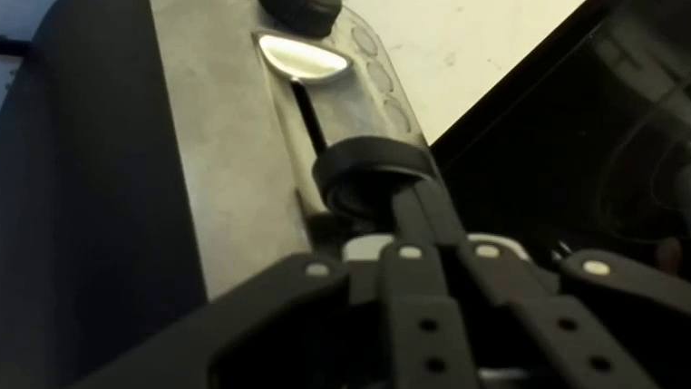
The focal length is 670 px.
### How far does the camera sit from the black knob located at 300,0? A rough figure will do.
Somewhere near 221 mm.

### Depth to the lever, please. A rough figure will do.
Somewhere near 176 mm.

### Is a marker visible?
no

